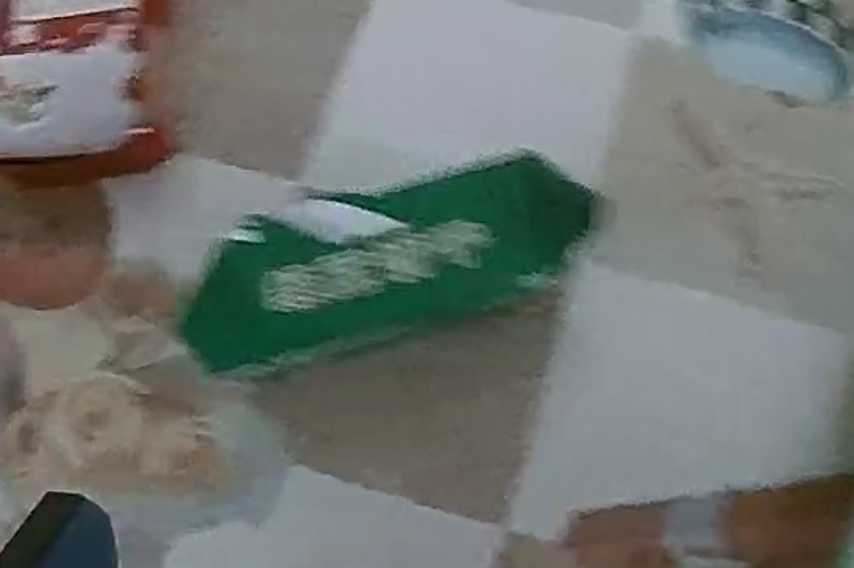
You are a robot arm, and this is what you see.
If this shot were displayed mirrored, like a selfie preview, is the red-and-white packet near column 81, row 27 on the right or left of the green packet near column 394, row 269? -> right
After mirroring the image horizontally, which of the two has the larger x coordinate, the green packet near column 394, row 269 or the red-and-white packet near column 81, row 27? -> the red-and-white packet
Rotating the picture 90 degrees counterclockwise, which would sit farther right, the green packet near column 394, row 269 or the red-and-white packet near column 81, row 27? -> the green packet
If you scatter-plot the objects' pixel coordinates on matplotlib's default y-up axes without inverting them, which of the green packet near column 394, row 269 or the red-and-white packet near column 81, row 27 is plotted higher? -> the green packet
